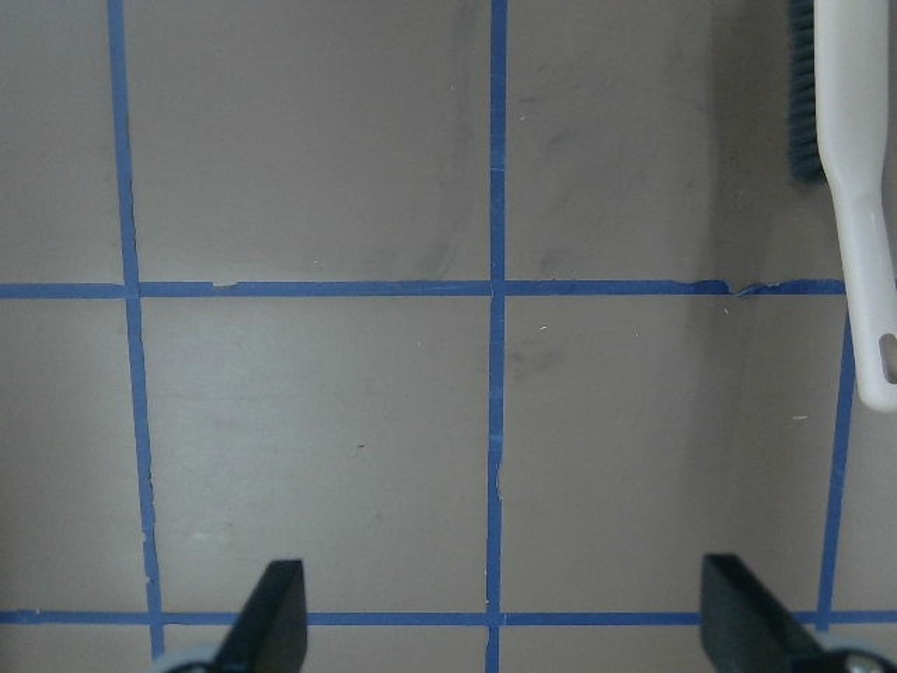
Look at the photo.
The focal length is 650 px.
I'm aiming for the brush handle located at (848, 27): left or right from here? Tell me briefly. Right for the brush handle located at (848, 27).
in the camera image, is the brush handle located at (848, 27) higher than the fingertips Yes.
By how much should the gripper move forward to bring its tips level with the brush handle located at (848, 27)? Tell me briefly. 212mm in the pointing direction.
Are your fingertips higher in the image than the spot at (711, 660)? Yes.
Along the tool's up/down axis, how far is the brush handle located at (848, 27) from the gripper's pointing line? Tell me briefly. Should be 209mm up.
